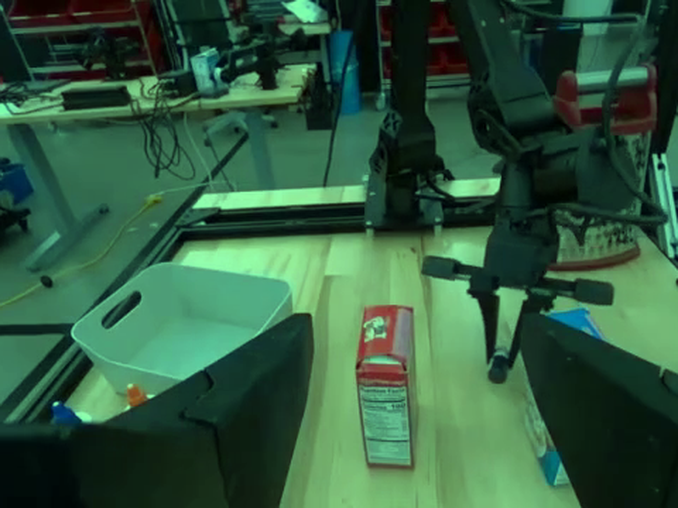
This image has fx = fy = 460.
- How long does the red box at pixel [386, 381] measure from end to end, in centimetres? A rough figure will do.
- It's 14 centimeters long.
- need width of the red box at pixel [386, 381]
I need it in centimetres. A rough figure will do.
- I'd estimate 4 centimeters.
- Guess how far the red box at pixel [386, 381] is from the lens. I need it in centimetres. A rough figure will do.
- Maybe 33 centimeters.
